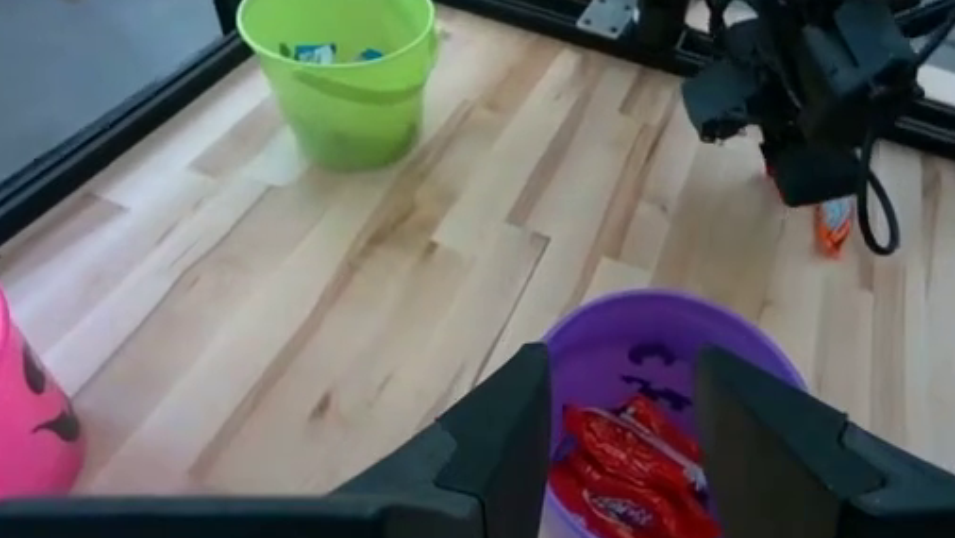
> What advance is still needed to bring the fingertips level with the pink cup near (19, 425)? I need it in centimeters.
14.9
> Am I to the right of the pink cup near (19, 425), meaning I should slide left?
Yes.
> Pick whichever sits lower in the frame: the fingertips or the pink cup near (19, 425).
The pink cup near (19, 425).
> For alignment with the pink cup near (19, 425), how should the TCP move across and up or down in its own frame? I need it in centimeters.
left by 27.4, then down by 11.8
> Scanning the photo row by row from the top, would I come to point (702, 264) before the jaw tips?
Yes.
